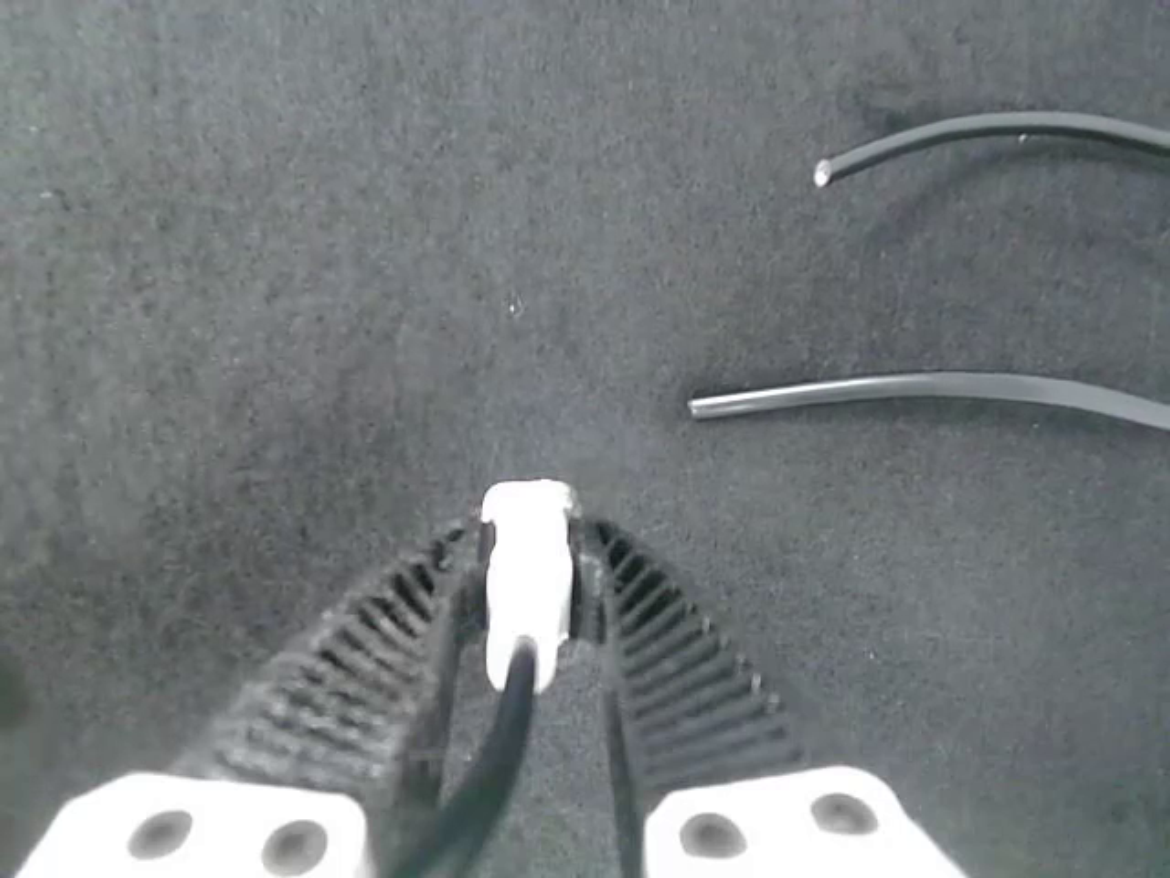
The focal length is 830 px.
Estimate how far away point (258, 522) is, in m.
0.184
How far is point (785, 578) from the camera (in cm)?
17.9
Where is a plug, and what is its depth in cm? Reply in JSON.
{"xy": [527, 593], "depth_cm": 11.5}
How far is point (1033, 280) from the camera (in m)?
0.167
